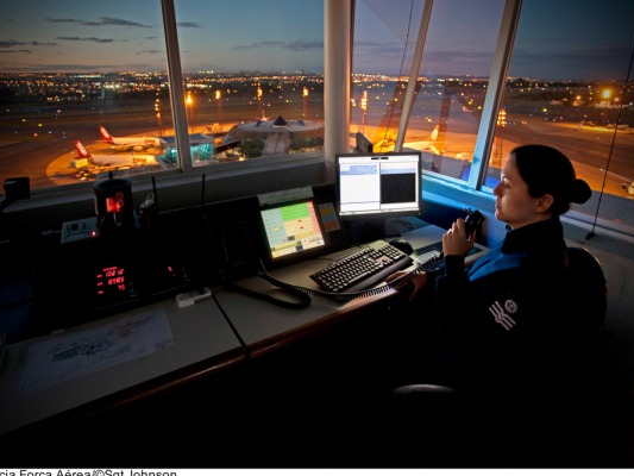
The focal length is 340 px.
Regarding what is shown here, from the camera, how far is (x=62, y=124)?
11.1m

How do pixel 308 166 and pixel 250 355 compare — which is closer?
pixel 250 355

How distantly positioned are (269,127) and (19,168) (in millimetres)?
9760

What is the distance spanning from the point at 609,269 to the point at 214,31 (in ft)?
11.3

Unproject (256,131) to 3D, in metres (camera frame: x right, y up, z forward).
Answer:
(-0.61, 1.07, 3.46)

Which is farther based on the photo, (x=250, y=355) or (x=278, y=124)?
(x=278, y=124)

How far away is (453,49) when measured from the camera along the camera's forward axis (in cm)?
323

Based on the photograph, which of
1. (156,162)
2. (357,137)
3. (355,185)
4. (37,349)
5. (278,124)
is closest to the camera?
(37,349)

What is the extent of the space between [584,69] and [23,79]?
175 inches

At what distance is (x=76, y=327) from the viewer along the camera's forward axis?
1.31 metres

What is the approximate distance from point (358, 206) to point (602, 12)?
1981 millimetres

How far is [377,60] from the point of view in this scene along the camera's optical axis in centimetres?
365

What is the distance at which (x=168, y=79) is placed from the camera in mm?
2570

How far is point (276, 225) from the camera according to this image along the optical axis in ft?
5.77

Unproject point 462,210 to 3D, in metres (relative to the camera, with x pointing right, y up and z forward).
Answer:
(0.94, 0.18, 2.22)

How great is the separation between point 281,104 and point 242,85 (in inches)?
151

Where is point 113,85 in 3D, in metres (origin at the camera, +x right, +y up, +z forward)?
(-1.79, 1.35, 3.04)

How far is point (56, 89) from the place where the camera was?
2912 mm

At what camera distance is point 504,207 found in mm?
1274

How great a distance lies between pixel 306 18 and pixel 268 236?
8.20ft

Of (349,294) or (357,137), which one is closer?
(349,294)

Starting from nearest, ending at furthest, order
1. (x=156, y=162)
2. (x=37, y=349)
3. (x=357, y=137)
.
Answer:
(x=37, y=349), (x=357, y=137), (x=156, y=162)

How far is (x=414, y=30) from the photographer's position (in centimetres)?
311
